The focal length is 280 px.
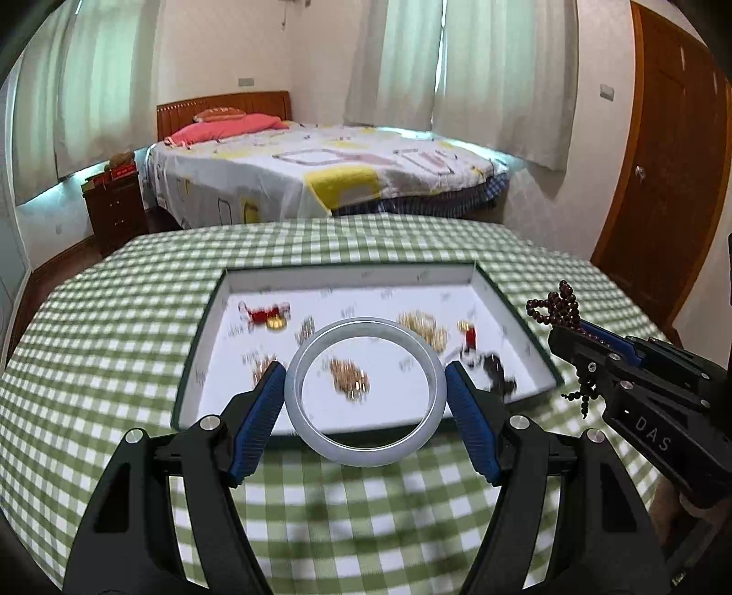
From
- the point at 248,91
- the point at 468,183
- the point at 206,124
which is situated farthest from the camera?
the point at 248,91

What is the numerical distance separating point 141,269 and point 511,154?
1.769 m

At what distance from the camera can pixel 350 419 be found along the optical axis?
211mm

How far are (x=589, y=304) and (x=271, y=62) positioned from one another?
10.132ft

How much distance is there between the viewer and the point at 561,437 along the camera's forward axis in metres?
0.066

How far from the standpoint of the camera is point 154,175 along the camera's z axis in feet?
4.541

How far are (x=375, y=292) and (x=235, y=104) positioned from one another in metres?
2.617

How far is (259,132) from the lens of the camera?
168.8 cm

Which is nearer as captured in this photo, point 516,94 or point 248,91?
point 516,94

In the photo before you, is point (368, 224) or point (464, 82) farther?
point (464, 82)

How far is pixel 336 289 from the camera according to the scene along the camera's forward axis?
1.136ft

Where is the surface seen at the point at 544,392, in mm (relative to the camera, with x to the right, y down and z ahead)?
(154, 84, 198)

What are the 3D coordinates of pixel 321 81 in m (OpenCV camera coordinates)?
(-0.404, -1.928, 1.994)

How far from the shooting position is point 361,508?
152 mm

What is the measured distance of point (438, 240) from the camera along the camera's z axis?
47.7cm

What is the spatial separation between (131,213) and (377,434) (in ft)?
7.202

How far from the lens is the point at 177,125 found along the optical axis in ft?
5.221
